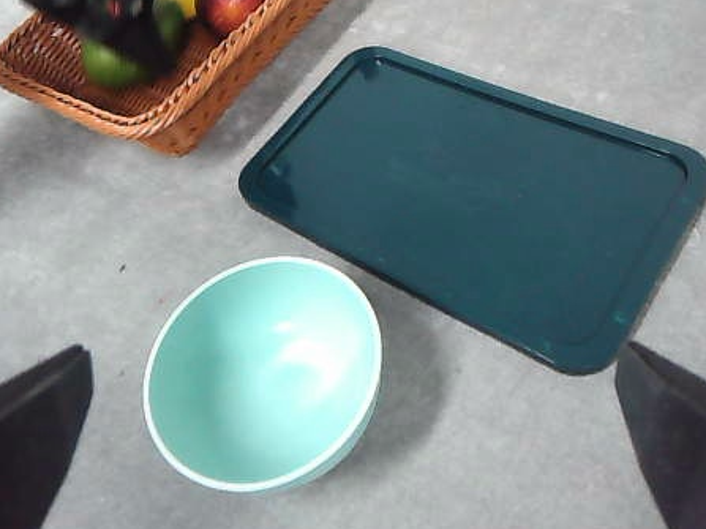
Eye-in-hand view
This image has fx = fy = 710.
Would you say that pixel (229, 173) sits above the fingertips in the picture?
Yes.
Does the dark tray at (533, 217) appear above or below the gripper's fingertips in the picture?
Above.
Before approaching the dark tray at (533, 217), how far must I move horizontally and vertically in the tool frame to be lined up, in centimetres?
10.6cm right; 9.3cm down.
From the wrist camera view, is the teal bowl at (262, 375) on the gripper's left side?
Yes.
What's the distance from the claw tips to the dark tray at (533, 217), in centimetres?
About 31.8cm.
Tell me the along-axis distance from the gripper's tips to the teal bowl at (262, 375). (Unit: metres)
About 0.230m.
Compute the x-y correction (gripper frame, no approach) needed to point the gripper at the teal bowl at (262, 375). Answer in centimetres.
5.1cm left; 16.5cm down.
